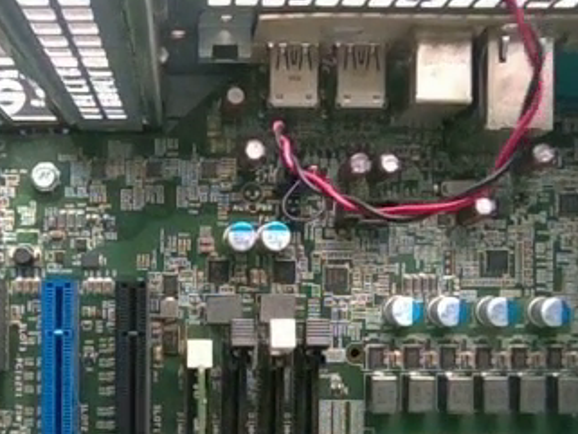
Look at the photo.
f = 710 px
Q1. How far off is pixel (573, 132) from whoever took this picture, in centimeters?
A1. 22.5

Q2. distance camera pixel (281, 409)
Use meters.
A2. 0.201

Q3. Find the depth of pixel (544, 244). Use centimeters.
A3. 22.0

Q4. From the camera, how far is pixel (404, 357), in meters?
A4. 0.210

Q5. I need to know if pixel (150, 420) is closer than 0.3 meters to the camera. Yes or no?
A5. Yes

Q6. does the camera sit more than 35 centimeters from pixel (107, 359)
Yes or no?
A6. No

